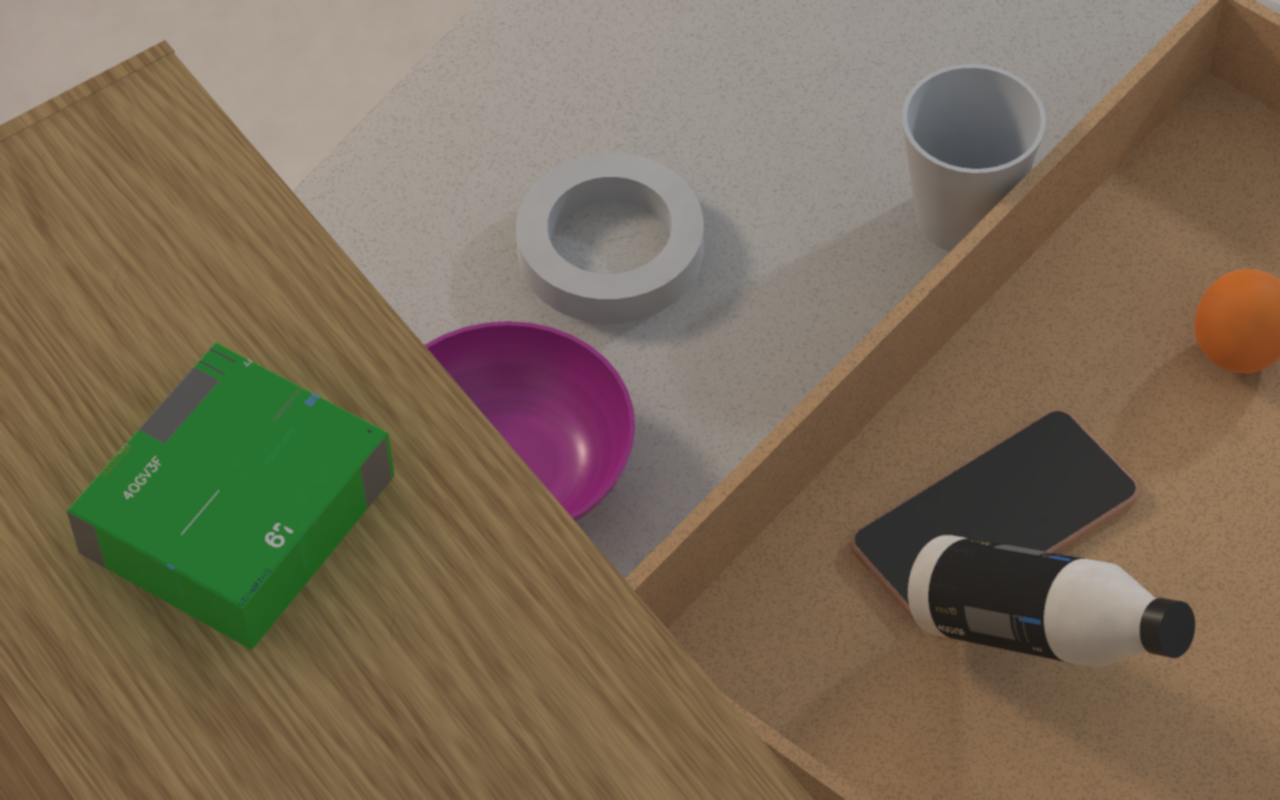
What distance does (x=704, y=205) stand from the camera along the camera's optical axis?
6.519 feet

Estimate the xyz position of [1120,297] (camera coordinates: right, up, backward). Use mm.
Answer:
(290, 62, -1935)

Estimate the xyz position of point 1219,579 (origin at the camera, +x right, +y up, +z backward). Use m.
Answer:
(0.328, -0.102, -1.816)

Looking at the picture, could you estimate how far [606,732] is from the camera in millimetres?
1029

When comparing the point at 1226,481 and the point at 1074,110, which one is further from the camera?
the point at 1074,110

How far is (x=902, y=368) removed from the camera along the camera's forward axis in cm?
188.1

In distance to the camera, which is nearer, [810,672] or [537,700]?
[537,700]

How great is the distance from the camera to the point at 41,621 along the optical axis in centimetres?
105.8

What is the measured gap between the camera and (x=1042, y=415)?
1.876 m

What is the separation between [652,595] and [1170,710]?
0.960ft

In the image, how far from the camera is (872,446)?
73.79 inches

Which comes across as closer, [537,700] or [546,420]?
[537,700]

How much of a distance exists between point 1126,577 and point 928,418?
9.03 inches

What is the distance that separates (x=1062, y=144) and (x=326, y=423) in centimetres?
92.9

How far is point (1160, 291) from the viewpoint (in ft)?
6.354

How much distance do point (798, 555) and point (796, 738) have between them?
120mm

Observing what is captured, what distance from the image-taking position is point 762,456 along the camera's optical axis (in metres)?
1.784
